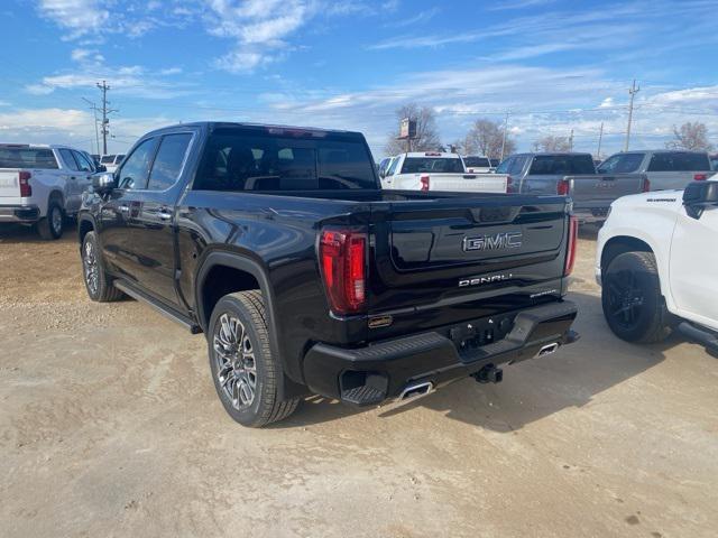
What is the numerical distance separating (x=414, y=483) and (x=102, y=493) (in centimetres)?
164

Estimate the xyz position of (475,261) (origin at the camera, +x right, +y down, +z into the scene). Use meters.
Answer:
(0.64, -0.04, 3.01)

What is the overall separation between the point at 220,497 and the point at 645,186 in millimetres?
11039

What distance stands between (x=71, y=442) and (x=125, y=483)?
0.65 meters

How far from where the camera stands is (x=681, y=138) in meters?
65.8

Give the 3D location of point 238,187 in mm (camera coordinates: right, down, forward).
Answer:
(-941, -634, 4238)

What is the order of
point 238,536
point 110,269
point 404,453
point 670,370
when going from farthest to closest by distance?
point 110,269 > point 670,370 > point 404,453 > point 238,536

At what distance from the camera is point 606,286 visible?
5.41 m

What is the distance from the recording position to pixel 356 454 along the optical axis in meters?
3.23

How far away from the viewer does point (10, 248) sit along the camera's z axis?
9727 millimetres

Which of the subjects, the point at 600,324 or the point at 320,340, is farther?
the point at 600,324

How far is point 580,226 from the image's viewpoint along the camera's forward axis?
41.7 ft

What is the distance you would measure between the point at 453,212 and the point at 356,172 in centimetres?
233

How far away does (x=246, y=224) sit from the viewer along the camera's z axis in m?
3.20

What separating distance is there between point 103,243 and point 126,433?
9.31 ft

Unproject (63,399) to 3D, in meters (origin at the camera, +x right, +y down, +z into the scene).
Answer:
(-2.10, 0.93, 3.85)

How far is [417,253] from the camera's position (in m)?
2.74

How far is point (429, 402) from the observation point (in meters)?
3.88

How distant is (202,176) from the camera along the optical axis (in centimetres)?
402

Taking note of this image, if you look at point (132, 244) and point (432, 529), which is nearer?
point (432, 529)

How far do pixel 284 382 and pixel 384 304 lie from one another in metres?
0.86

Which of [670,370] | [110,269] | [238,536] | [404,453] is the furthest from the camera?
[110,269]

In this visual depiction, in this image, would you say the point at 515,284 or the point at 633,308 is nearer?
the point at 515,284
